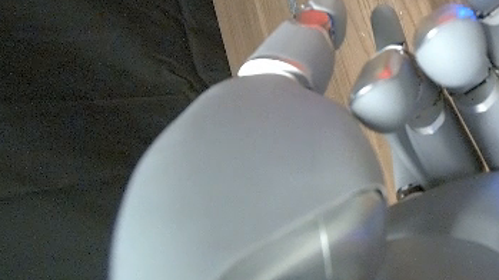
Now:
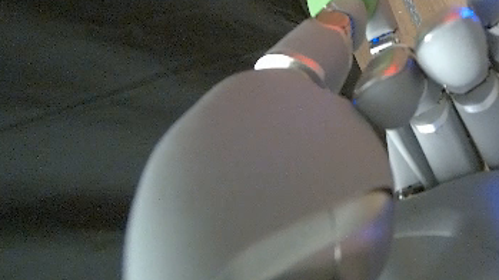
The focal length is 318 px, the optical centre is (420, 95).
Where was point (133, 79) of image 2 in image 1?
out of view
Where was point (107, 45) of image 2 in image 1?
out of view
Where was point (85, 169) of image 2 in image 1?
out of view
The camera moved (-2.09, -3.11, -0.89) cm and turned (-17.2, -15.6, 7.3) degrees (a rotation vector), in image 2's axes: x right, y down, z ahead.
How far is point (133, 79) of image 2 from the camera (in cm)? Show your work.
In image 1: out of view, so can't triangulate
Depth ≈ 47.6 cm
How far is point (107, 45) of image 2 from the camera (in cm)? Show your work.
In image 1: out of view, so can't triangulate
Depth ≈ 46.9 cm
